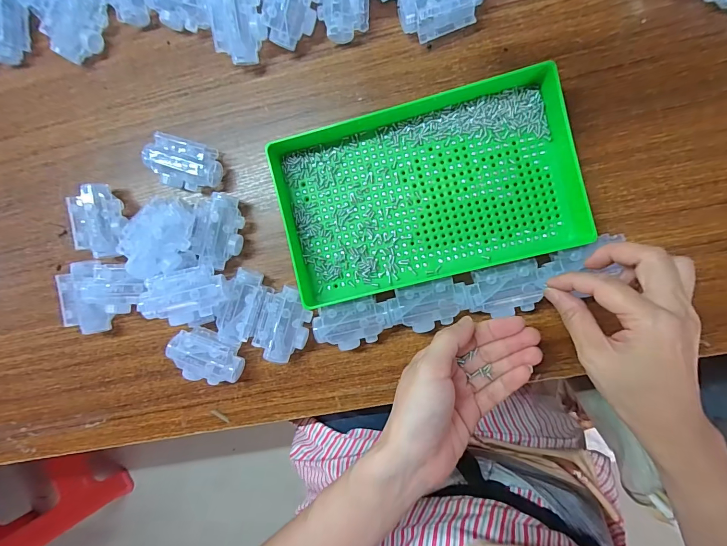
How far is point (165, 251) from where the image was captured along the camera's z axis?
1.045 feet

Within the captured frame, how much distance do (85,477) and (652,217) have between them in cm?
131.5

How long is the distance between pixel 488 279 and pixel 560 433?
0.272 meters

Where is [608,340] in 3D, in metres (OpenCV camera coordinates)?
(0.174, 0.048, 0.261)

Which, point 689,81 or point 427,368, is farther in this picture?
point 689,81

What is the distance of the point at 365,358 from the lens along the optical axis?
0.352 meters

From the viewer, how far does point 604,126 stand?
0.321 metres

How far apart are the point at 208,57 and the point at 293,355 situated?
30.0 cm

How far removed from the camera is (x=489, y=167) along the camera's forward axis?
322 mm

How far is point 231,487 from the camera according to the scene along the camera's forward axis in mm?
1188

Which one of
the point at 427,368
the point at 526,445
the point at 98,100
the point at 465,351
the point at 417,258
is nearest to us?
the point at 427,368

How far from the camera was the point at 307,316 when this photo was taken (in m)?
0.337

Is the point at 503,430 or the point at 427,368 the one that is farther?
the point at 503,430

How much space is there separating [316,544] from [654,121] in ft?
1.399

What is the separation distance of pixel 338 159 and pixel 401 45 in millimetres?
120

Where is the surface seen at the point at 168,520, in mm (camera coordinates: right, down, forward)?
(-615, 778, 1155)

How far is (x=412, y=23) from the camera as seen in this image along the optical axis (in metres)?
0.319

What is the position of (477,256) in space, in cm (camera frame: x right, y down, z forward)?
(10.1, -1.5, 32.5)

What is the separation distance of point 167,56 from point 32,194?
20.2 centimetres

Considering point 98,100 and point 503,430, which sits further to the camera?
point 503,430

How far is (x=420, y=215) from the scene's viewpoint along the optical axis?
0.329 metres

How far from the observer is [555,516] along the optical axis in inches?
14.39

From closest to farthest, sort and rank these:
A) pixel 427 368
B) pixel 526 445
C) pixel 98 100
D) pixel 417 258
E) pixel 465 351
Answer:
pixel 427 368
pixel 465 351
pixel 417 258
pixel 98 100
pixel 526 445
